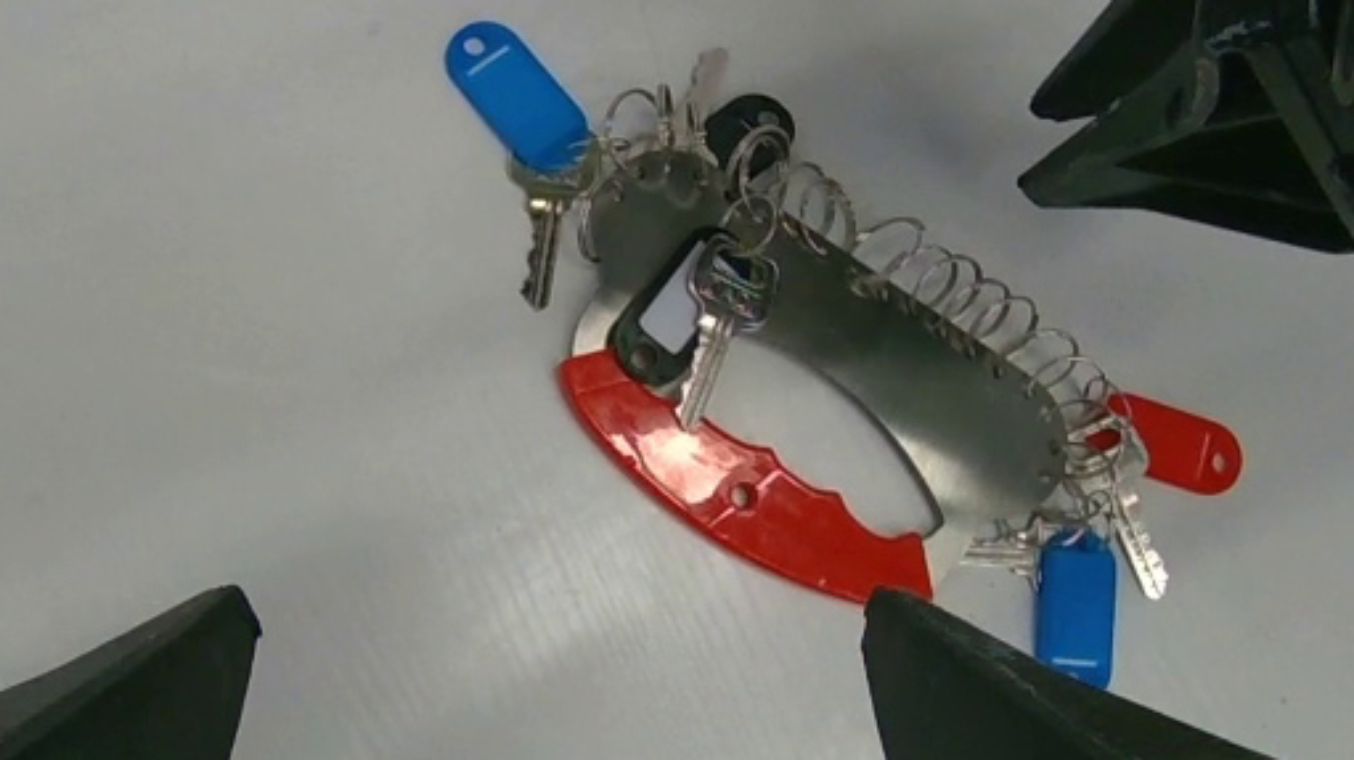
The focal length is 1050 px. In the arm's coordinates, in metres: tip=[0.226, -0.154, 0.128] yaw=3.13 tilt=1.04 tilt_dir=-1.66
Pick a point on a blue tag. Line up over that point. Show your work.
Blue tag: at (496, 70)
Going straight down, the gripper lands at: (470, 640)
Gap right in the picture ~ 0.005 m
Gap up in the picture ~ 0.154 m
Picture right, in the arm's axes = (cos(yaw), sin(yaw)) = (cos(3.13), sin(3.13)) = (-1.000, 0.012)
Picture up, in the arm's axes = (-sin(yaw), cos(yaw)) = (-0.012, -1.000)
Move = gap right * picture right + gap up * picture up = 0.005 * (-1.000, 0.012) + 0.154 * (-0.012, -1.000) = (-0.007, -0.154) m
New position = tip + move = (0.226, -0.154) + (-0.007, -0.154) = (0.219, -0.308) m
Distance to move = sqrt((-0.007)**2 + (-0.154)**2) = 0.154 m
Lined up to begin with (within 0.02 m)? 0.154 >= 0.02, so no
